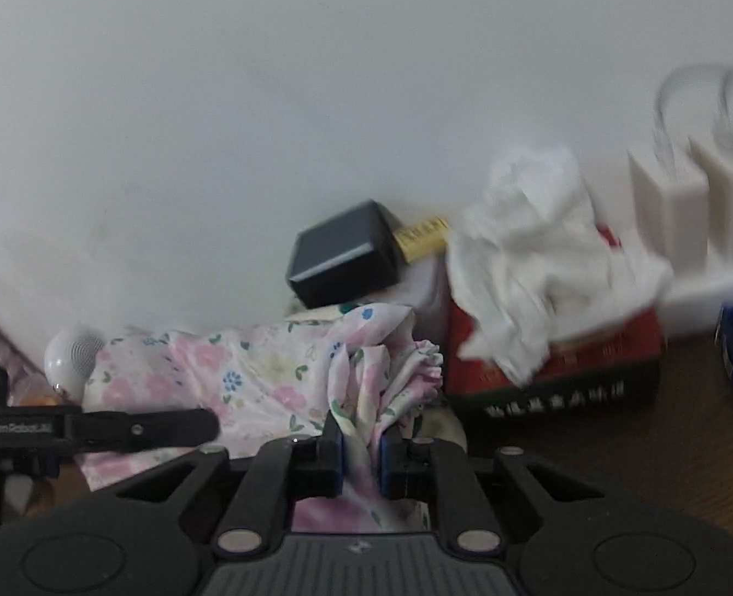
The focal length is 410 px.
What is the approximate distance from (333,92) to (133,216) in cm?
19.6

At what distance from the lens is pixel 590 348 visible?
164mm

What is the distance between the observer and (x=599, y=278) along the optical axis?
15.4 cm

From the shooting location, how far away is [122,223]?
29.3 centimetres

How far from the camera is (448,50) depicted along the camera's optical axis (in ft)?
0.558

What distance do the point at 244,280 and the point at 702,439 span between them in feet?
1.031

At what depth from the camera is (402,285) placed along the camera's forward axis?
0.216m

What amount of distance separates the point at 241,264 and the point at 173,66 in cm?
15.3

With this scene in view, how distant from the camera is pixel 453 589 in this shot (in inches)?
1.74

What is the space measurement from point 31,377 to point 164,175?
0.645 metres

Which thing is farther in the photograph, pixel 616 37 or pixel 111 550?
pixel 616 37

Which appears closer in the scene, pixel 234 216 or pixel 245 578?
pixel 245 578

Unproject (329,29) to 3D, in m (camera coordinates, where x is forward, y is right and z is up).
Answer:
(0.176, -0.019, 0.139)

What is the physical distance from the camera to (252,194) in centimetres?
24.9

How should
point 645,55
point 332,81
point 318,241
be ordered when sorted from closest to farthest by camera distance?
1. point 645,55
2. point 332,81
3. point 318,241

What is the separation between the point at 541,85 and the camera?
0.167 m

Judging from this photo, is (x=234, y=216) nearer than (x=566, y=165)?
No

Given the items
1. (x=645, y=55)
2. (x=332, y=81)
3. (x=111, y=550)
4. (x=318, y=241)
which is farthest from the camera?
(x=318, y=241)

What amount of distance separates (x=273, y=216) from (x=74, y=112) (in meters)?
0.187

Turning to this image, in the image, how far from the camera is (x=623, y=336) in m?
0.159

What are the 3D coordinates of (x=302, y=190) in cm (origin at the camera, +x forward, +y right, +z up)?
(24.0, -3.9, 6.6)

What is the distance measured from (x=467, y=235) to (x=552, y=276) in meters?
0.043

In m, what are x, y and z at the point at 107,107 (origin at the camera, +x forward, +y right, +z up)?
(0.221, -0.181, 0.138)
